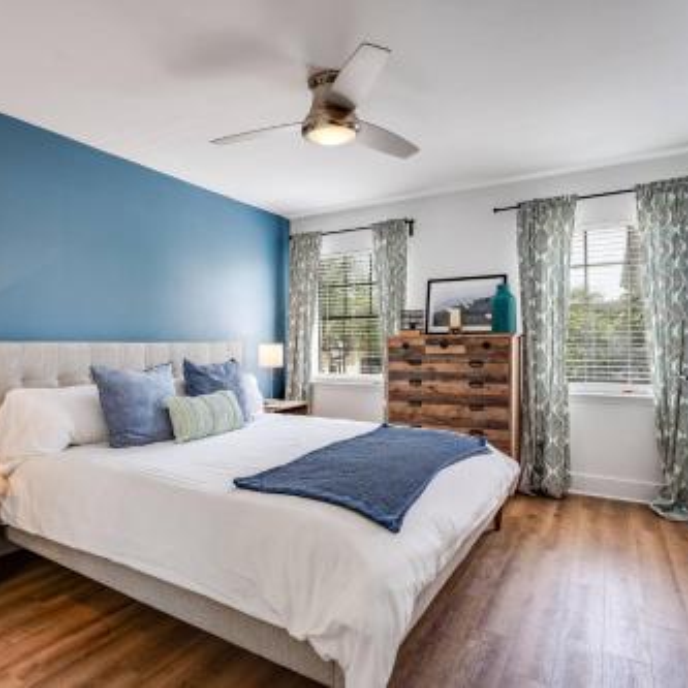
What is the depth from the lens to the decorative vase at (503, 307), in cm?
423.4
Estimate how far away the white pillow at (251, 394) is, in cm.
394.7
